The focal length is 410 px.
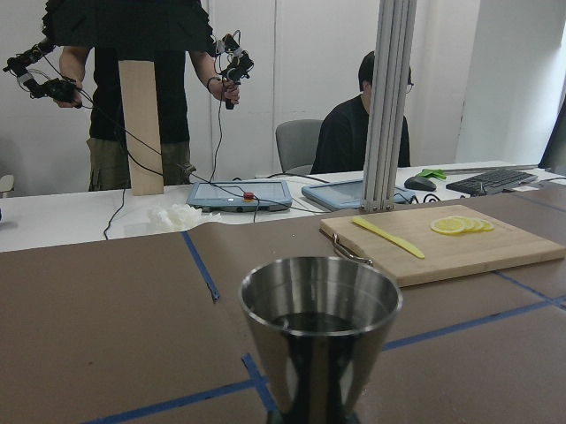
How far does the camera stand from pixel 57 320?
46.6cm

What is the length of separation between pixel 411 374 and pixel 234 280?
26.1 centimetres

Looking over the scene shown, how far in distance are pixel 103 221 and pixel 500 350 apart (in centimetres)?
93.4

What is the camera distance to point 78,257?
620 mm

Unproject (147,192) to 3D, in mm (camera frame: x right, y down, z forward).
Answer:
(-423, -69, 1278)

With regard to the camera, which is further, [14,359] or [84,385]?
[14,359]

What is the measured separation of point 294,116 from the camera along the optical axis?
279.3 cm

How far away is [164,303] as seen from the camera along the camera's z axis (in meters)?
0.504

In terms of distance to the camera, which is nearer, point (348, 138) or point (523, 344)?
point (523, 344)

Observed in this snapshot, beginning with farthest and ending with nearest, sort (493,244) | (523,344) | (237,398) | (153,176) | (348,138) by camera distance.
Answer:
(348,138) → (153,176) → (493,244) → (523,344) → (237,398)

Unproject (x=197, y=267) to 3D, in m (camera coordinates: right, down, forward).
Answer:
(-0.125, 0.077, 0.599)

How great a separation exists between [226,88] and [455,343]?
119.5cm

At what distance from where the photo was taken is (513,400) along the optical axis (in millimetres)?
366

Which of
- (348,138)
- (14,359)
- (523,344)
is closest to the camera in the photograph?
(14,359)

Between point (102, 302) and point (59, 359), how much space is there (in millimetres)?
106

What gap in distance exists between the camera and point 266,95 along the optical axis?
2676 millimetres

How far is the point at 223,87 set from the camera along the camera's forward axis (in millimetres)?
1424

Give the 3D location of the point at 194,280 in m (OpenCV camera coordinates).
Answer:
(-0.122, 0.090, 0.561)

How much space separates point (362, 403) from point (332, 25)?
107.61 inches

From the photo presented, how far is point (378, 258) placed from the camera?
59.9 cm

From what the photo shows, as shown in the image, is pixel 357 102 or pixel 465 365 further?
pixel 357 102

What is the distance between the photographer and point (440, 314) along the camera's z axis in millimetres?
496

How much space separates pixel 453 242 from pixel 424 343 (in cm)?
27.1
